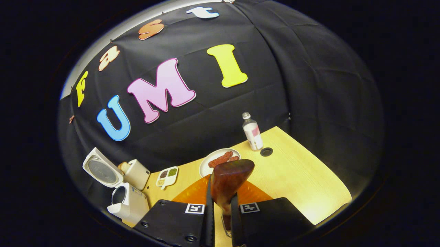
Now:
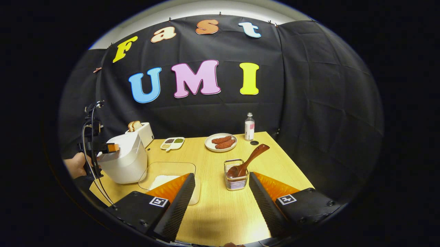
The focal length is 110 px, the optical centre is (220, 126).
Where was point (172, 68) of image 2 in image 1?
[128, 90]
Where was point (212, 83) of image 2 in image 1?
[181, 88]
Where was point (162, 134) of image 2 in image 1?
[157, 165]
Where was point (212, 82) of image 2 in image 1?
[181, 87]
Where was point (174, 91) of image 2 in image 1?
[143, 115]
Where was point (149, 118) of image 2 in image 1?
[137, 152]
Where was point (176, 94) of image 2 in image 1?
[146, 119]
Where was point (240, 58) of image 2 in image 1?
[205, 44]
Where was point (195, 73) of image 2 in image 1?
[155, 85]
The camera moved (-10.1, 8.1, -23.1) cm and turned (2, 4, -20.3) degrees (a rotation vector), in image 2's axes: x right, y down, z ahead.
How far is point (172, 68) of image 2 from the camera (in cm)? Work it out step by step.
Match in image 1: (128, 90)
Lens distortion: too large to triangulate
Depth by eye ≈ 67.8 cm
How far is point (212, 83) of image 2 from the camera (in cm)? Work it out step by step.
Match in image 1: (181, 88)
Lens distortion: too large to triangulate
Depth by eye ≈ 77.5 cm
